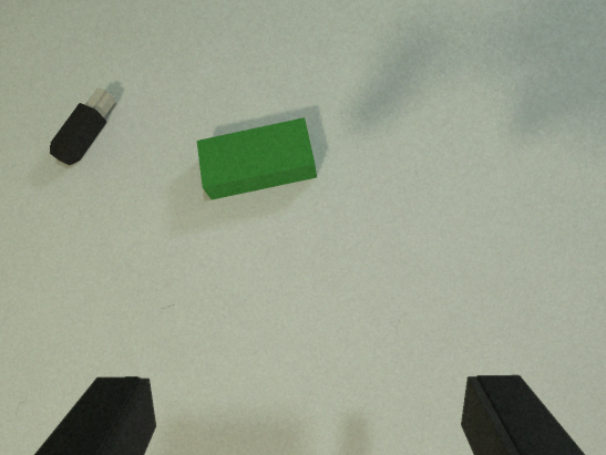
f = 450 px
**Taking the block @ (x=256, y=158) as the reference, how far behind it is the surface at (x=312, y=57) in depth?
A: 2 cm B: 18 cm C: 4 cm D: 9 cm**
C

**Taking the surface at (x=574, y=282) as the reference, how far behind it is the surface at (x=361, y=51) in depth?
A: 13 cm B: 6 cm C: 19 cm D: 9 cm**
B

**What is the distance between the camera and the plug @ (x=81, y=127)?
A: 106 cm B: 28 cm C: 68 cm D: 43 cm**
B

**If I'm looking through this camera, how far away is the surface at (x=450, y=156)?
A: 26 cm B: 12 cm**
A

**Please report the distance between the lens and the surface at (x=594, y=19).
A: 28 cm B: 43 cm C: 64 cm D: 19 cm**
A

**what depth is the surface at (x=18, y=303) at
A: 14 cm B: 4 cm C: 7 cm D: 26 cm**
D

